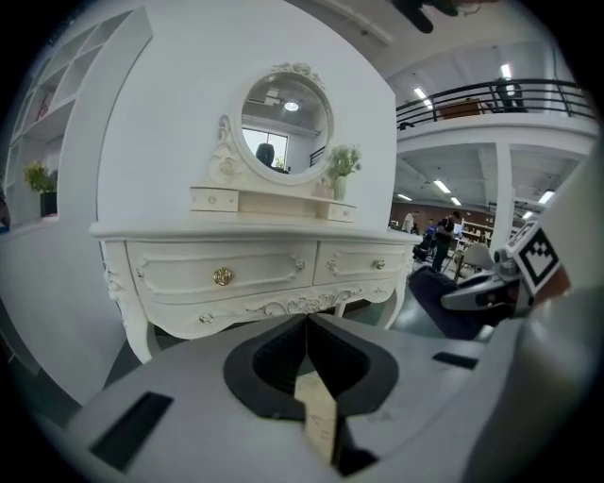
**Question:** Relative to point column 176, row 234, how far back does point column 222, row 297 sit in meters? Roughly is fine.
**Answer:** 0.07m.

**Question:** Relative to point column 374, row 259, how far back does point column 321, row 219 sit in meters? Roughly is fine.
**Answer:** 0.26m.

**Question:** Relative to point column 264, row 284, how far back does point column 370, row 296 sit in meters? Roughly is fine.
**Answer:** 0.14m.

